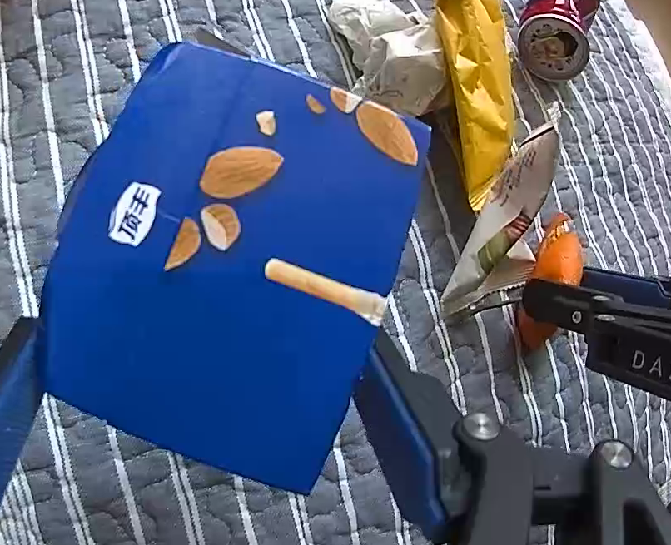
Question: I want to know how far the blue carton located at (227, 248) is from the camera. Give it in meters. A rough figure will do. Reply in plain English.
Answer: 0.10 m or so.

Question: How far is the point at (221, 207) from me, looking through this camera (meters)? A rough figure will do. Reply in plain English.
Answer: 0.10 m from the camera.

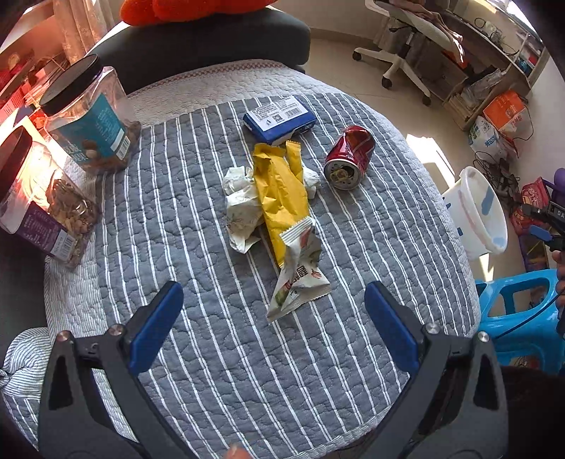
Question: I want to know how far the point at (263, 139) is from the camera. Give it in meters. A rough figure will do. Reply in plain English.
Answer: 0.27 m or so.

Question: How far is the white barcode label located at (279, 118) from me, looking through this camera (meters)? A rough figure will do. Reply in plain English.
Answer: 0.28 m from the camera.

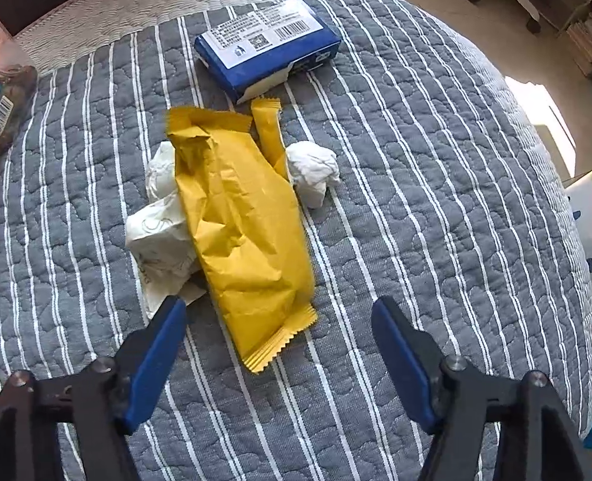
Question: I want to know how far the striped quilt located at (418, 187) is from the camera. Give it in meters. A rough figure will do. Reply in plain English.
Answer: 0.20 m or so.

Question: How far is the point at (44, 320) from me, looking through this camera (meters)? A rough figure will do. Reply in plain English.
Answer: 0.15 m from the camera.

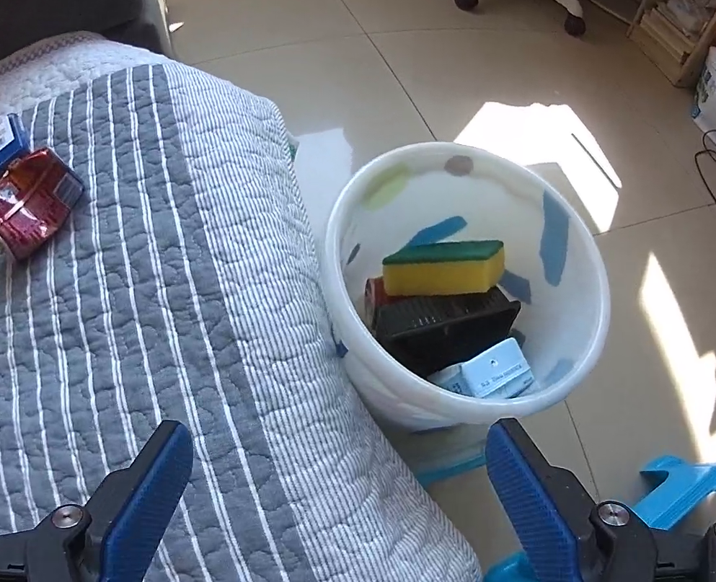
Question: I want to know how far the point at (408, 71) is from the camera. Give it in meters. A rough figure will do. Reply in plain English.
Answer: 0.80 m or so.

Question: How far is the point at (688, 163) from me, looking through this camera (meters)? A rough figure will do. Reply in plain English.
Answer: 0.80 m from the camera.

